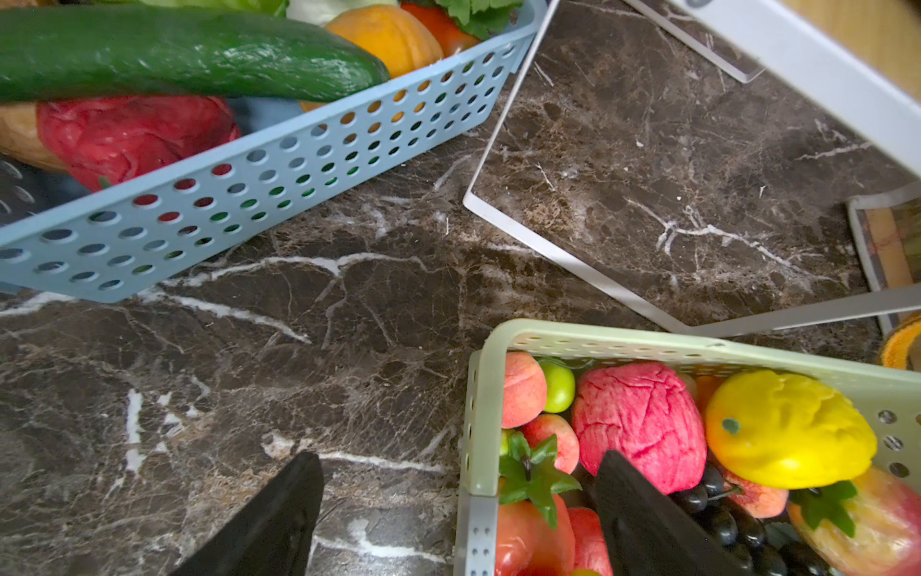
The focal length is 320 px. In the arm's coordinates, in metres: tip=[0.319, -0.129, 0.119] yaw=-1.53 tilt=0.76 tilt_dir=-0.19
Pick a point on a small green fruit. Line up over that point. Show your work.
Small green fruit: at (561, 380)
Spot straight below the gripper: (414, 428)
Offset right in the image ≈ 0.082 m
Offset up in the image ≈ 0.026 m
Image right, in the arm's axes = (cos(yaw), sin(yaw)) = (cos(-1.53), sin(-1.53)) = (0.041, -0.999)
Image up, in the arm's axes = (-sin(yaw), cos(yaw)) = (0.999, 0.041)
Move = offset right × image right + offset up × image up = 0.082 × (0.041, -0.999) + 0.026 × (0.999, 0.041) = (0.029, -0.081) m
New position = tip + move = (0.319, -0.129) + (0.029, -0.081) = (0.348, -0.210) m
Distance to move = √(0.029² + (-0.081)²) = 0.086 m
Already lined up (within 0.02 m)? 0.086 ≥ 0.02, so no
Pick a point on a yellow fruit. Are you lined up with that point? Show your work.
Yellow fruit: at (791, 437)
Spot straight below the gripper: (414, 428)
Offset right in the image ≈ 0.157 m
Offset up in the image ≈ 0.003 m
Image right, in the arm's axes = (cos(yaw), sin(yaw)) = (cos(-1.53), sin(-1.53)) = (0.041, -0.999)
Image up, in the arm's axes = (-sin(yaw), cos(yaw)) = (0.999, 0.041)
Move = offset right × image right + offset up × image up = 0.157 × (0.041, -0.999) + 0.003 × (0.999, 0.041) = (0.009, -0.157) m
New position = tip + move = (0.319, -0.129) + (0.009, -0.157) = (0.328, -0.286) m
Distance to move = √(0.009² + (-0.157)²) = 0.157 m
Lined up (within 0.02 m)? 0.157 ≥ 0.02, so no
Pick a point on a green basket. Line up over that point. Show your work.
Green basket: at (708, 356)
Spot straight below the gripper: (414, 428)
Offset right in the image ≈ 0.145 m
Offset up in the image ≈ 0.036 m
Image right, in the arm's axes = (cos(yaw), sin(yaw)) = (cos(-1.53), sin(-1.53)) = (0.041, -0.999)
Image up, in the arm's axes = (-sin(yaw), cos(yaw)) = (0.999, 0.041)
Move = offset right × image right + offset up × image up = 0.145 × (0.041, -0.999) + 0.036 × (0.999, 0.041) = (0.042, -0.143) m
New position = tip + move = (0.319, -0.129) + (0.042, -0.143) = (0.361, -0.272) m
Distance to move = √(0.042² + (-0.143)²) = 0.149 m
Already lined up (within 0.02 m)? 0.149 ≥ 0.02, so no
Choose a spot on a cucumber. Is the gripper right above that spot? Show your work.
Cucumber: at (123, 49)
Spot straight below the gripper: (414, 428)
Offset right in the image ≈ -0.123 m
Offset up in the image ≈ 0.138 m
Image right, in the arm's axes = (cos(yaw), sin(yaw)) = (cos(-1.53), sin(-1.53)) = (0.041, -0.999)
Image up, in the arm's axes = (-sin(yaw), cos(yaw)) = (0.999, 0.041)
Move = offset right × image right + offset up × image up = -0.123 × (0.041, -0.999) + 0.138 × (0.999, 0.041) = (0.133, 0.129) m
New position = tip + move = (0.319, -0.129) + (0.133, 0.129) = (0.452, 0.000) m
Distance to move = √(0.133² + 0.129²) = 0.185 m
Lined up (within 0.02 m)? 0.185 ≥ 0.02, so no
